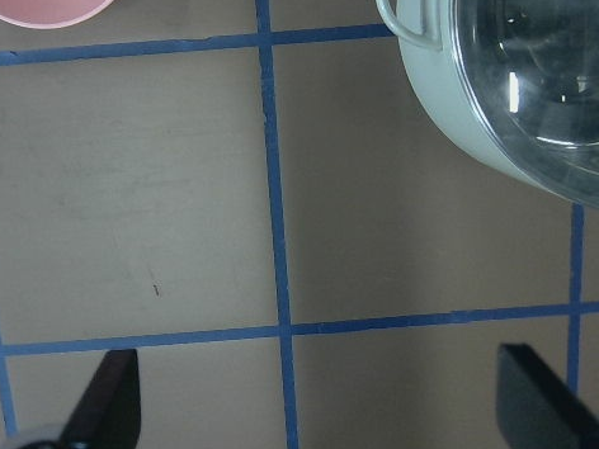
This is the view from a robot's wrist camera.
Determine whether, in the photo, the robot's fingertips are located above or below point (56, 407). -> Above
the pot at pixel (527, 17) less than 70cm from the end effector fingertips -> Yes
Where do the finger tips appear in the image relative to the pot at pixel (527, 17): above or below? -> Below
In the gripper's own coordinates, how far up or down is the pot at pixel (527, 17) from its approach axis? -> Up by 12.2cm
